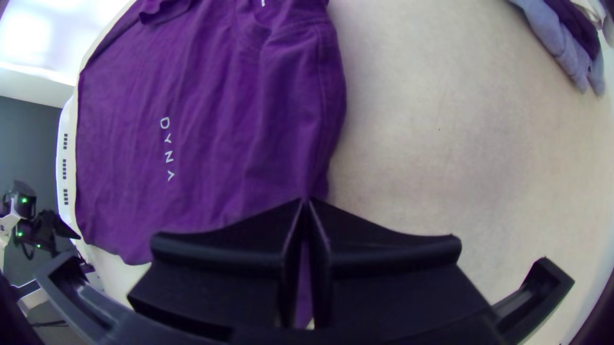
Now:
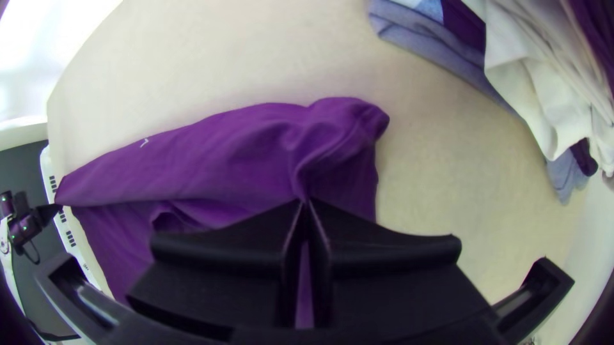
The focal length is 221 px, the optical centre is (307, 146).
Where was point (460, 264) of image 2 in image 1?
[461, 139]
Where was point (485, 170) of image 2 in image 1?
[447, 13]
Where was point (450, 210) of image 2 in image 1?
[413, 44]
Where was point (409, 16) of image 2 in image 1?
out of view
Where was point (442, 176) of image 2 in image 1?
[392, 9]
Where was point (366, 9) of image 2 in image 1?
out of view
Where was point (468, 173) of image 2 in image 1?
[424, 11]
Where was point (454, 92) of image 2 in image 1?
out of view
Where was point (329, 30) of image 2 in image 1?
out of view
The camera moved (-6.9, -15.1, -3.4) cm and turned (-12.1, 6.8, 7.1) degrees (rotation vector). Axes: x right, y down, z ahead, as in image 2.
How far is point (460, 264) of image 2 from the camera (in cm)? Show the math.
In image 1: (461, 139)
Lens distortion: too large to triangulate
Estimated depth ~ 14.8 cm
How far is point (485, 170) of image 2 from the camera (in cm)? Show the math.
In image 1: (447, 13)
Lens distortion: too large to triangulate
Estimated depth ~ 13.3 cm
